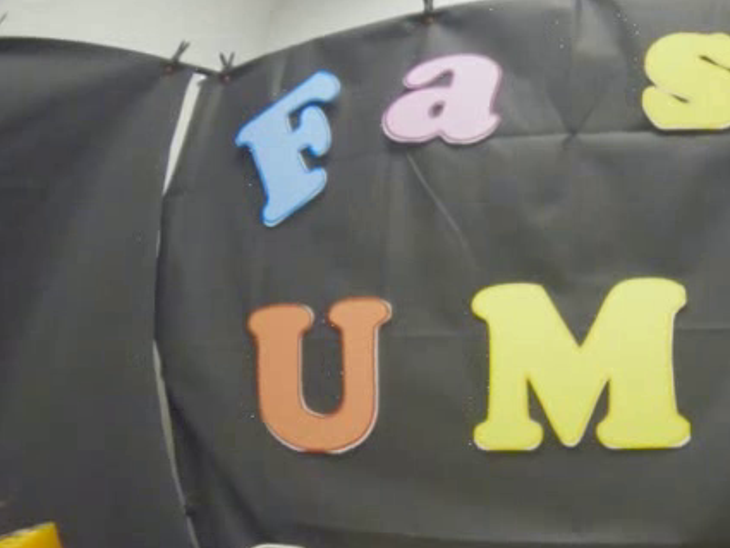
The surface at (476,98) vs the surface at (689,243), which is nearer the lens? The surface at (689,243).
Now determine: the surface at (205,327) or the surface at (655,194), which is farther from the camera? The surface at (205,327).
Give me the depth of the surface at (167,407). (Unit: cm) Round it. 122cm.
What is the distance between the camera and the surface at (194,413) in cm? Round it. 116cm.
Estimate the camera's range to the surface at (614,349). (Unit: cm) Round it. 76cm.
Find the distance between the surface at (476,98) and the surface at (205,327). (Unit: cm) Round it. 74cm.
